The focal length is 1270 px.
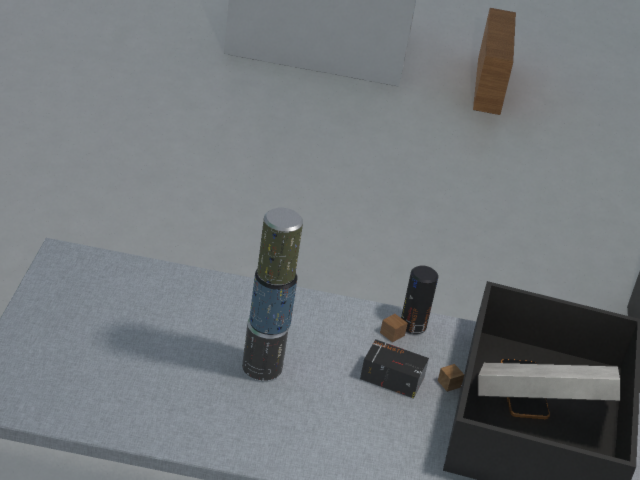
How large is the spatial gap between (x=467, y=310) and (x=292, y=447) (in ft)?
6.03

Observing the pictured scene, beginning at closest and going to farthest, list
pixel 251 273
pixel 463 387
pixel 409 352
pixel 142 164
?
1. pixel 463 387
2. pixel 409 352
3. pixel 251 273
4. pixel 142 164

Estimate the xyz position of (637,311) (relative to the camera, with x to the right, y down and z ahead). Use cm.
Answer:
(97.1, 21.9, 387.2)

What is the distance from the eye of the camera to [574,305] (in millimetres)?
2388

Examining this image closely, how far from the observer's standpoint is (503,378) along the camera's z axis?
87.37 inches

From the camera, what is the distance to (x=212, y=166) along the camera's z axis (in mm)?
4391

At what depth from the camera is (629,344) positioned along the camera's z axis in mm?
2406

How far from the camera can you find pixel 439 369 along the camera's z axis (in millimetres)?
2374

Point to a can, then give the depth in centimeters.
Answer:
(279,246), 210.5 centimeters

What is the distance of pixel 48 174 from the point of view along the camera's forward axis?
4.22 meters

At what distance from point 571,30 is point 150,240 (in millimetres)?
2511

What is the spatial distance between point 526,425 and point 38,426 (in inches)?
33.77

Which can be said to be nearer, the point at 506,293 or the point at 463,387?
the point at 463,387

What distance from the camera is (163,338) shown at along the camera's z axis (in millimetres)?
2345

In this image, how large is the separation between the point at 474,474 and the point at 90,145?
2.59 m

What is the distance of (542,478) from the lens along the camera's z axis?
2.12 metres

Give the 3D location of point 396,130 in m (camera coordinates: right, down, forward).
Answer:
(0.287, -0.411, 4.747)

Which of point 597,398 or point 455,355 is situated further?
point 455,355
